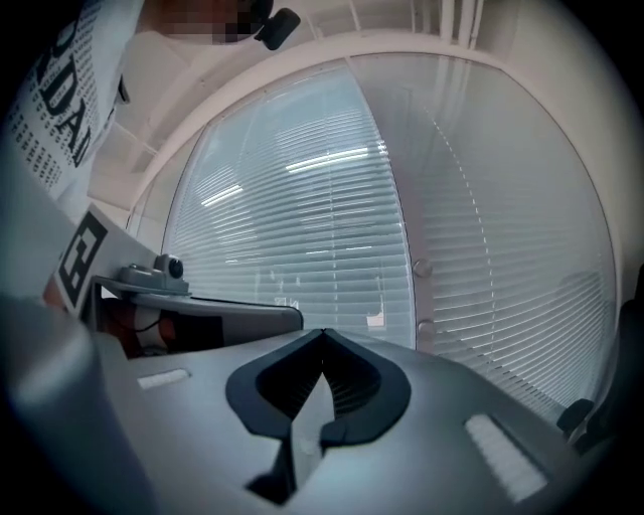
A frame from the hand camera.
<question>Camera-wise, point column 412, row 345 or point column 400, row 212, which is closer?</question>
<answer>point column 412, row 345</answer>
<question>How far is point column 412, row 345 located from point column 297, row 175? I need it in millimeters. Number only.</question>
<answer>500</answer>
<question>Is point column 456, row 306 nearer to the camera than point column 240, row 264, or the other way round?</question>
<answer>point column 456, row 306</answer>
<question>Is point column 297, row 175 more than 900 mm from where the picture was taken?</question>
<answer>no</answer>
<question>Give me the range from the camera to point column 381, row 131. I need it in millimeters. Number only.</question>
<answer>345</answer>
